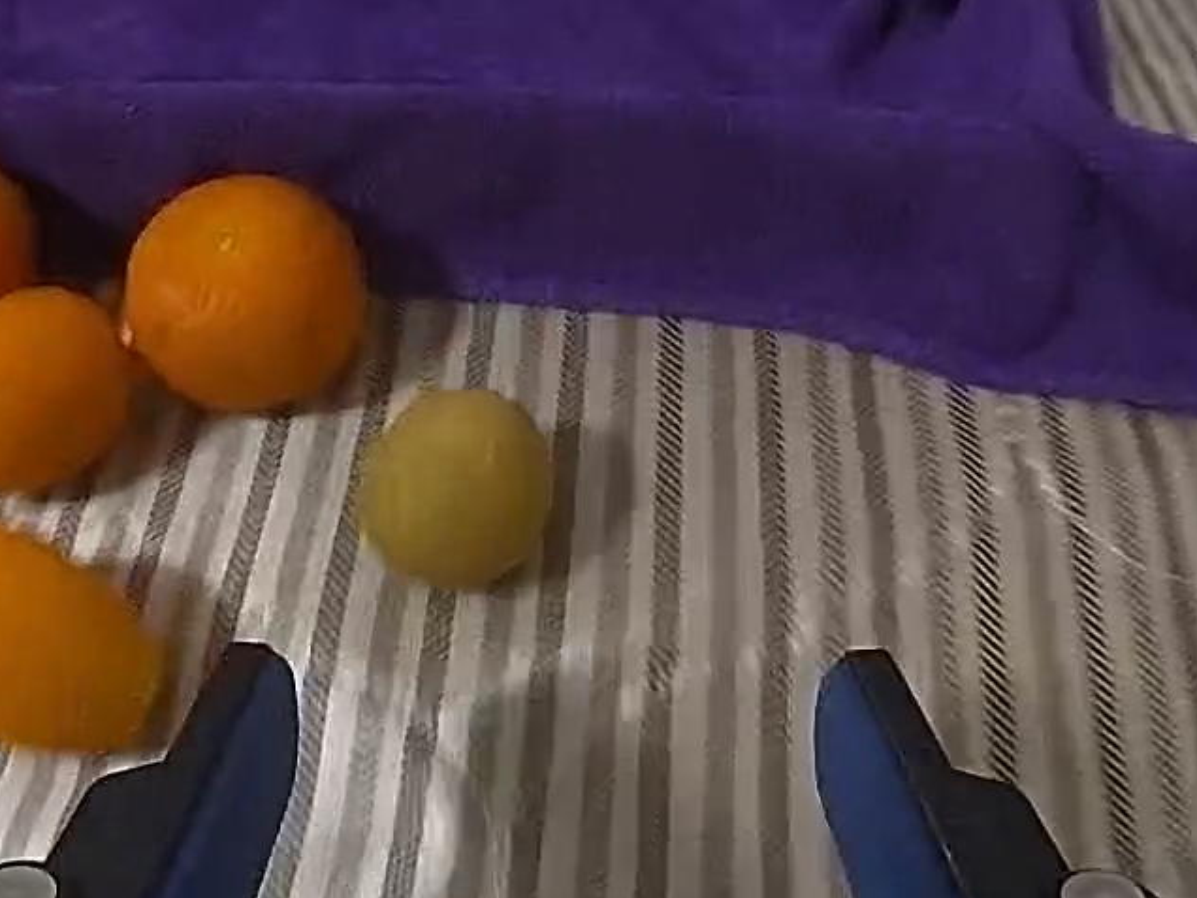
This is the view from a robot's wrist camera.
The yellow-green fruit located at 458,488 stays where it is. Does the oval orange fruit located at 19,637 need to be moved left or right to reach it? -> right
If someone slid the oval orange fruit located at 19,637 over to the yellow-green fruit located at 458,488, would it travel up or down in the frame? -> up
Would a 7 centimeters gap between the fingers be wide enough for the yellow-green fruit located at 458,488? Return a boolean. -> true
